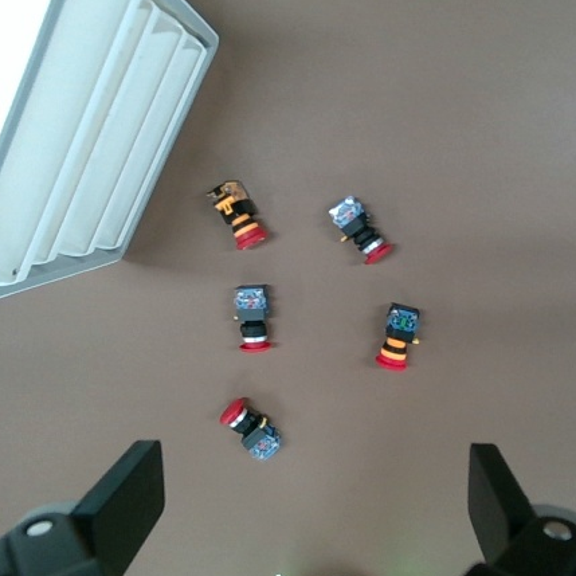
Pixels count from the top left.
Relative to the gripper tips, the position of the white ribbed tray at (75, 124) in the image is higher.
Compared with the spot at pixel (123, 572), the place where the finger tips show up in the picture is higher.
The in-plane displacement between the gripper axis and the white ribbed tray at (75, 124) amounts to 19.6 cm to the left and 15.7 cm up.
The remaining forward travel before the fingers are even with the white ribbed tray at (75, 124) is 24.1 cm.
